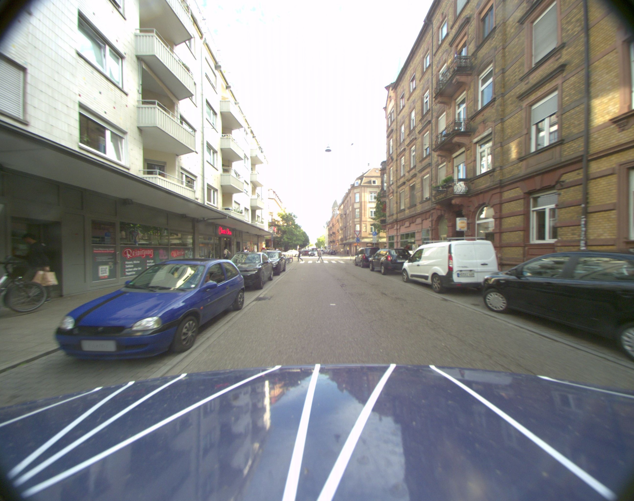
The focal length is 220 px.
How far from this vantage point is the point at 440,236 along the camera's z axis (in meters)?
16.3

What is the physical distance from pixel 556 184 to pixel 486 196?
129 inches

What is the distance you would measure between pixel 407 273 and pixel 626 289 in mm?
6454

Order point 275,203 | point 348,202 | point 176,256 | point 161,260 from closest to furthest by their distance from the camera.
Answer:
point 161,260 → point 176,256 → point 348,202 → point 275,203

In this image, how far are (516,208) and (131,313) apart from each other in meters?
13.6

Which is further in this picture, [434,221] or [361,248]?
[361,248]

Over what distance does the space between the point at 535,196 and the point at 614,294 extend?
27.0 feet

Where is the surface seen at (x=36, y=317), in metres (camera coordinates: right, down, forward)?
(-6.58, 1.50, 5.20)

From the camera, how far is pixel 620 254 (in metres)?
6.51

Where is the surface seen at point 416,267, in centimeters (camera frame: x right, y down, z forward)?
(408, 58, 921)

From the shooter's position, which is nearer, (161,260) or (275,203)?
(161,260)

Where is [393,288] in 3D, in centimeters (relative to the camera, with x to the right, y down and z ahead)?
(318, 152, 945)

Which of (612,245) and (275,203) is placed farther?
(275,203)

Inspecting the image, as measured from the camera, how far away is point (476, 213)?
12.2 m

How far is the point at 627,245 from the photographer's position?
6446 mm

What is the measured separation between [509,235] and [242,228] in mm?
18499

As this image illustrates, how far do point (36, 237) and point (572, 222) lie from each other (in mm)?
17330

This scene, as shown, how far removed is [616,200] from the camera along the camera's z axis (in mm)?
6604

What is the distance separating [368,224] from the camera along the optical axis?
161 ft

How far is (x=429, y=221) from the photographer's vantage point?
56.3 feet

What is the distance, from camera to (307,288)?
32.2 feet

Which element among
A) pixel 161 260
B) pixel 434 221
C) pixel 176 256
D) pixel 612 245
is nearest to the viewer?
pixel 612 245

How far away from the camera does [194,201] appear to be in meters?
10.9
